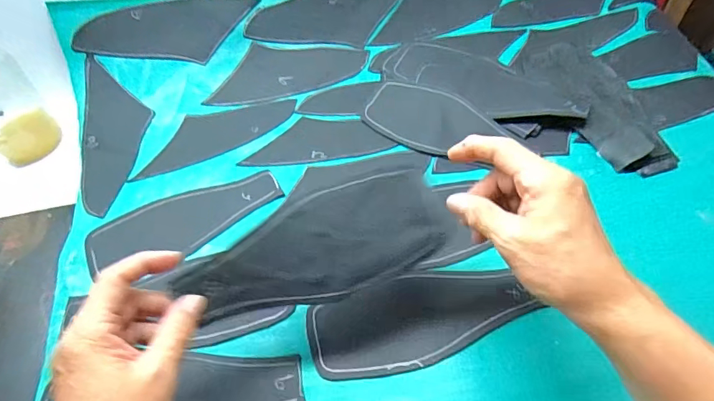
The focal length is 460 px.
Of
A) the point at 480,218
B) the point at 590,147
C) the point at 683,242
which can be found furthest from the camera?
the point at 590,147

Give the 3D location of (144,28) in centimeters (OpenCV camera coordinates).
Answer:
(-24.1, -19.5, 51.6)

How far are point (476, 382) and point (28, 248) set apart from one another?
0.435 m

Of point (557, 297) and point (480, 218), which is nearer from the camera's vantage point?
point (557, 297)

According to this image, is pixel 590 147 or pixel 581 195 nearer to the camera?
pixel 581 195

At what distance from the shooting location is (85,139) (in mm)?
501

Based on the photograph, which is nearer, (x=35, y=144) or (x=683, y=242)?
(x=683, y=242)

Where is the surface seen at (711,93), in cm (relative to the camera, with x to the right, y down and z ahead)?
(38.7, -11.7, 49.9)

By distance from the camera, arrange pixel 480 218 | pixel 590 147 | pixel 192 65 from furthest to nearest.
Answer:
pixel 192 65 > pixel 590 147 > pixel 480 218

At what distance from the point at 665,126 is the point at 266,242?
16.91 inches

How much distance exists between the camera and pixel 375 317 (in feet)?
1.260

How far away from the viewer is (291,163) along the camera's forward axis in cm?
49.1

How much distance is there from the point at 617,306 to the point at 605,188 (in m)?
0.236

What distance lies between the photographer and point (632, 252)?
0.414 m

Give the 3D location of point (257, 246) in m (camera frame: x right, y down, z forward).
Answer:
(-0.071, 0.033, 0.328)

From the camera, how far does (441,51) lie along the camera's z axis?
1.849 ft

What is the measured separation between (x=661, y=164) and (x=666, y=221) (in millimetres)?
65

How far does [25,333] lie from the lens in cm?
39.2

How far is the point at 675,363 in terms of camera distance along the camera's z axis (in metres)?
0.236

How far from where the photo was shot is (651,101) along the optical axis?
49.8cm

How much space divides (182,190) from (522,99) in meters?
0.379

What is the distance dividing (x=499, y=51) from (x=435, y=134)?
169 millimetres

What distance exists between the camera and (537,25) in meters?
0.602
